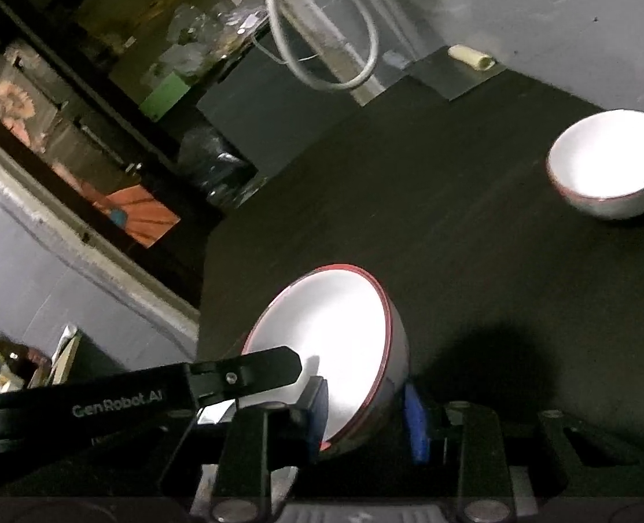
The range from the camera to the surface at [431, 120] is 43.9 centimetres.
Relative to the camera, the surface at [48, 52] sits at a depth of 131.8 centimetres.
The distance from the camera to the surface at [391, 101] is 54.2 centimetres.
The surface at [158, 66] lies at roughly 178.4 centimetres from the camera.
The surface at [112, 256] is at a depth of 99.0 centimetres.
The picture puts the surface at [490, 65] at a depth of 42.6 centimetres.
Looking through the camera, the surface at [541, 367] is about 19.6 centimetres away.
